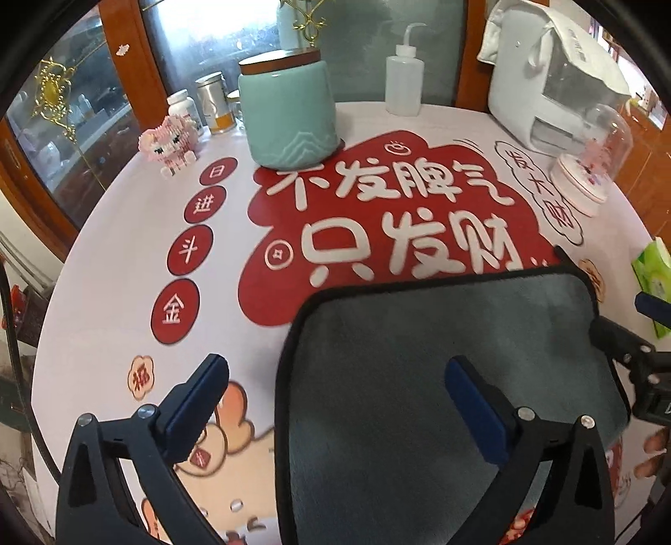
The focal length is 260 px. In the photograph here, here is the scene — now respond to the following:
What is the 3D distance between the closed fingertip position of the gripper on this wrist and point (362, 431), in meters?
0.059

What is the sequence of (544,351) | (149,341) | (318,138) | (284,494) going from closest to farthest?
(284,494)
(544,351)
(149,341)
(318,138)

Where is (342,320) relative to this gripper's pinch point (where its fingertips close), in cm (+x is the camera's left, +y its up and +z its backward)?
(-0.6, 1.0, -4.7)

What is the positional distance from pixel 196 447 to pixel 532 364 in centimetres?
25.6

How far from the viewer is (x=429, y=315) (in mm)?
175

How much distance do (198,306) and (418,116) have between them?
434 millimetres

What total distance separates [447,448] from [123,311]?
308mm

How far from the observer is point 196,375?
8.8 cm

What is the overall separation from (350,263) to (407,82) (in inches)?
13.22

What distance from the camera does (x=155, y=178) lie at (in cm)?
32.0

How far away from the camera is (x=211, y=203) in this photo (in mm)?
265

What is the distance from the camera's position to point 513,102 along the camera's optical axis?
27.8cm

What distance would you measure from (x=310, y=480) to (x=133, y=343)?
0.631 feet

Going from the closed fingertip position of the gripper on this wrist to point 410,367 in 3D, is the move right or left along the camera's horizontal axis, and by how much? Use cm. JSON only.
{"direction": "right", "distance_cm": 5.1}

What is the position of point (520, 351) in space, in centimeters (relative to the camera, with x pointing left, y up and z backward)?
(-14.0, -5.1, -15.2)

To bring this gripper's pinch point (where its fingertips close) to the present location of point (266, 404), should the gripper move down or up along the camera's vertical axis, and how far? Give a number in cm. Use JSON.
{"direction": "down", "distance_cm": 4.7}

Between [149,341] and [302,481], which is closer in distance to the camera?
[302,481]

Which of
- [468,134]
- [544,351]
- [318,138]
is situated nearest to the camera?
[544,351]

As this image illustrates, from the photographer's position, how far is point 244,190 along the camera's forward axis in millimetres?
270

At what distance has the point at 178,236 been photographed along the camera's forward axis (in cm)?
24.3

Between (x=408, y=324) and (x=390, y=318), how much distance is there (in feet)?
0.043

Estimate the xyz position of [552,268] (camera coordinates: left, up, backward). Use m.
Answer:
(-0.212, 0.015, -0.182)

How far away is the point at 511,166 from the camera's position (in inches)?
11.16

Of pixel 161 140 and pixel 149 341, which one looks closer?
pixel 149 341

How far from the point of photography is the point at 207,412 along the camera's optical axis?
8.5 cm

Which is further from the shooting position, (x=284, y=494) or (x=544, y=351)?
(x=544, y=351)

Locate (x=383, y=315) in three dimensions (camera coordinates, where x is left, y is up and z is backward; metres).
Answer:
(-0.035, -0.022, -0.178)
